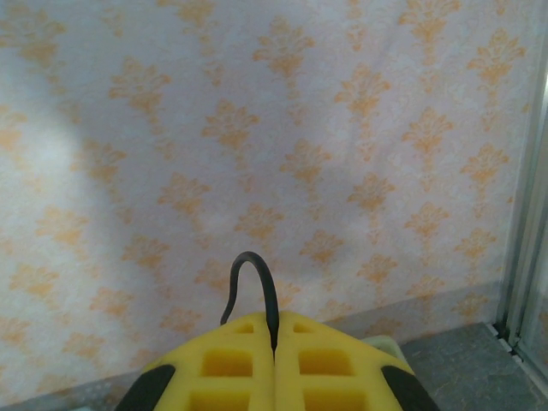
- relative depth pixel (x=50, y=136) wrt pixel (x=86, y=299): -3.9in
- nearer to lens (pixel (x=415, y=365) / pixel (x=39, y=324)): pixel (x=39, y=324)
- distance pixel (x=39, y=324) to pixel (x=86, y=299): 3.0in
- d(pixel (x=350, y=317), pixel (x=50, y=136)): 17.8in
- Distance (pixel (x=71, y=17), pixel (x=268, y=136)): 8.0in
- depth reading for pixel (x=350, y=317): 20.0in
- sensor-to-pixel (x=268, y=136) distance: 14.1in
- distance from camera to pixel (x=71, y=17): 11.2in
